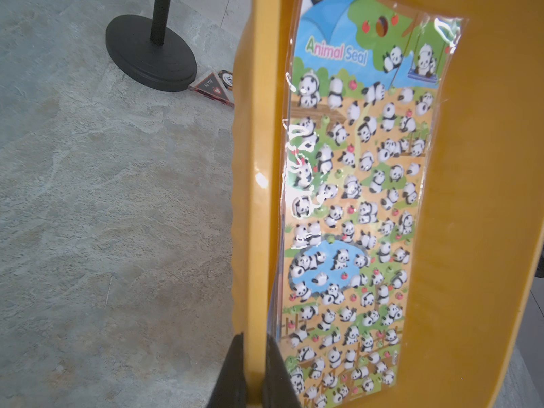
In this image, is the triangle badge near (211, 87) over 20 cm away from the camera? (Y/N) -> Y
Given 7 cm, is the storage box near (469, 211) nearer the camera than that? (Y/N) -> N
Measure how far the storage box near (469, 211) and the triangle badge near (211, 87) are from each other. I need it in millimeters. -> 319 mm
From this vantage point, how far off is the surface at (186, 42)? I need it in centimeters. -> 34.7 cm
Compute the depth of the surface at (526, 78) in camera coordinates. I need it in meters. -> 0.144 m
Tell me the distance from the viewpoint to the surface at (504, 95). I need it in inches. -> 6.0 in
